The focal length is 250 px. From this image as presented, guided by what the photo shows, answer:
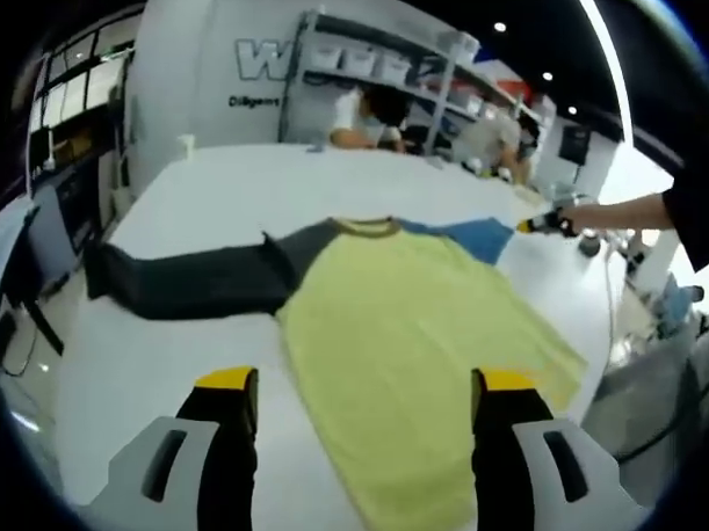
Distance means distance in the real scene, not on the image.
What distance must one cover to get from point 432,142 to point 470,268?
253.3 cm

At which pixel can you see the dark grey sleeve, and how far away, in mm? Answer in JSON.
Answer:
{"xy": [196, 281], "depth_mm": 246}

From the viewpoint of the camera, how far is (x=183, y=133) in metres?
1.681

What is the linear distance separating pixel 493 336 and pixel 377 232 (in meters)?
0.246

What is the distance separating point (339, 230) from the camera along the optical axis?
39.4 cm

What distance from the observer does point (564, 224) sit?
429 mm

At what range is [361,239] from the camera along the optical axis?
38.6 centimetres

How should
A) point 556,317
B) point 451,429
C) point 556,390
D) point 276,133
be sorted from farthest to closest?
1. point 276,133
2. point 556,317
3. point 556,390
4. point 451,429

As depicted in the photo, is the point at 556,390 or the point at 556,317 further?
the point at 556,317

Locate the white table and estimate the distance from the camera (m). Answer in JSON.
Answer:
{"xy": [219, 188], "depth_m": 0.478}

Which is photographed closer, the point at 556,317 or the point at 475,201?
the point at 556,317

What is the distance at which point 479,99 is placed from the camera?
226.9 centimetres

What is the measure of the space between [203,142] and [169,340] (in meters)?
2.602

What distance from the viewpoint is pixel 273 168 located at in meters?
0.629

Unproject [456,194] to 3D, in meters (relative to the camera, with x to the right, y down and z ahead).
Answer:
(0.345, -0.243, 0.765)

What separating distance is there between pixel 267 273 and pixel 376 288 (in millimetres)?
135

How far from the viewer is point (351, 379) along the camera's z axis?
0.663 ft

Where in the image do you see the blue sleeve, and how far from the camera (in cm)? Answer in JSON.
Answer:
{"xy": [469, 234], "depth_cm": 49.8}

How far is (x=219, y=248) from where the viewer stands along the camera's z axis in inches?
12.07

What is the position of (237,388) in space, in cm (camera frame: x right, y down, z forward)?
(-4.8, 5.0, 8.3)
